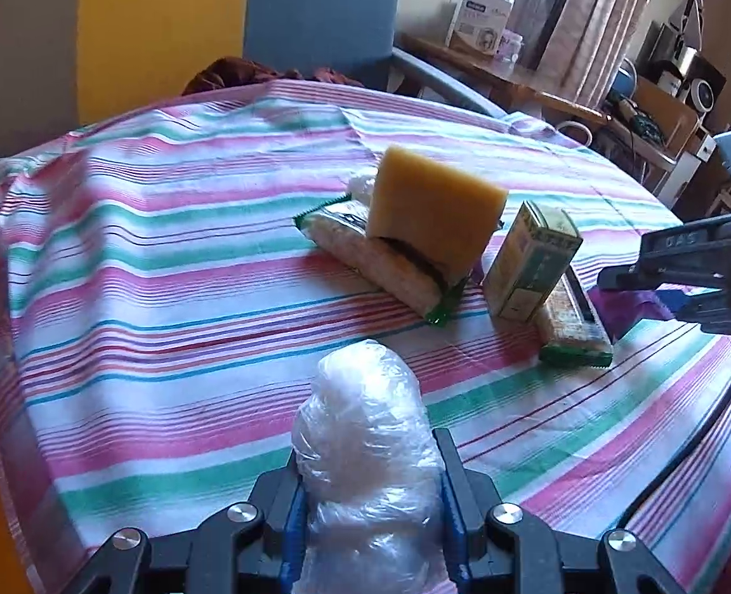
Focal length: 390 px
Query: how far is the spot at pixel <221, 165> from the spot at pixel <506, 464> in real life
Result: Roughly 29.8 cm.
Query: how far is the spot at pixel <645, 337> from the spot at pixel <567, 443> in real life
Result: Roughly 15.1 cm.
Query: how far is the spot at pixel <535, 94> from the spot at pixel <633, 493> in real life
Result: Roughly 95.8 cm.
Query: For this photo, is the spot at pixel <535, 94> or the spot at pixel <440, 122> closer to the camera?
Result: The spot at pixel <440, 122> is the nearer one.
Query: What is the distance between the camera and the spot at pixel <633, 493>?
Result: Somewhere near 15.9 cm.
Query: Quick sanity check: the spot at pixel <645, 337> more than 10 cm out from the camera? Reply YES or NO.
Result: YES
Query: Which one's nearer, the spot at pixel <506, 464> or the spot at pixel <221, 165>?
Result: The spot at pixel <506, 464>, it seems.
